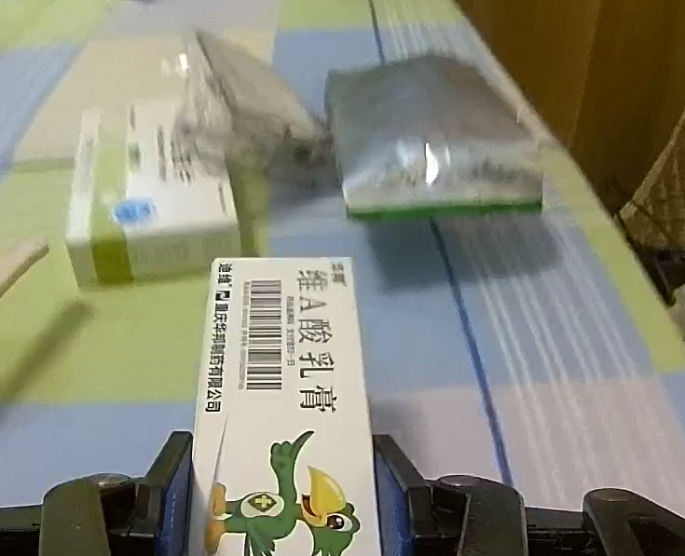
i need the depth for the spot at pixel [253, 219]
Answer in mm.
320 millimetres
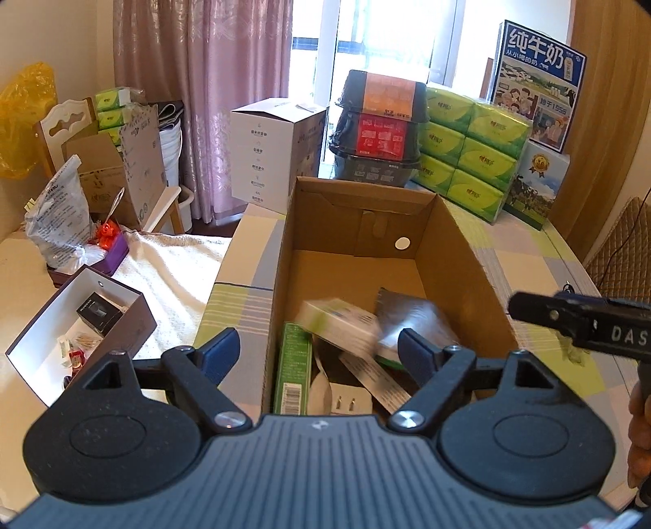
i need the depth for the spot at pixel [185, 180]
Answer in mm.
1556 millimetres
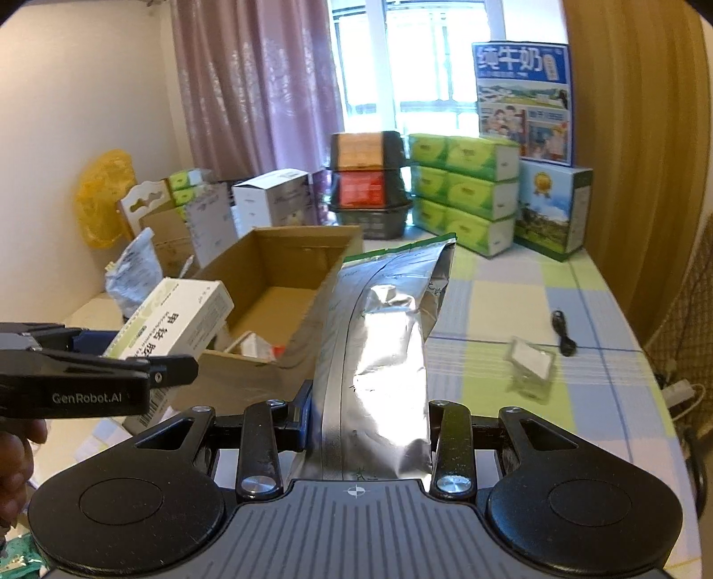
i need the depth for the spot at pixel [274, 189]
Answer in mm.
664 millimetres
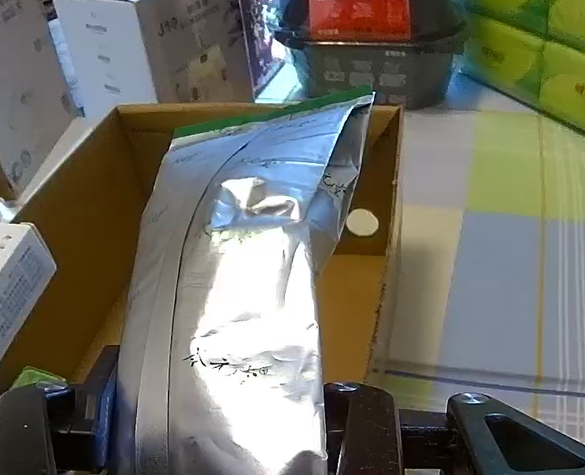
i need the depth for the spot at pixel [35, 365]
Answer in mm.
339 millimetres
